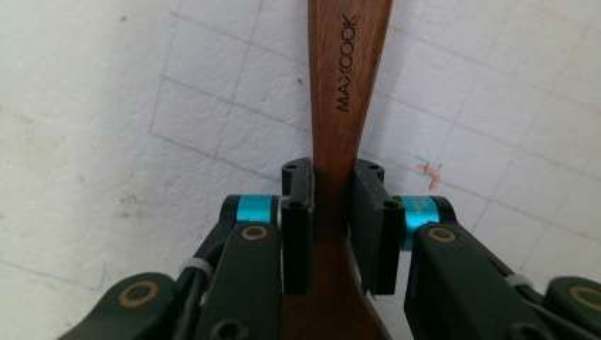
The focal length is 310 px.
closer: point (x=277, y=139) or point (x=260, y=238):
point (x=260, y=238)
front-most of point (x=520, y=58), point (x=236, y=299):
point (x=236, y=299)
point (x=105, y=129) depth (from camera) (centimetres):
11
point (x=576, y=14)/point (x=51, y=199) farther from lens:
point (x=51, y=199)
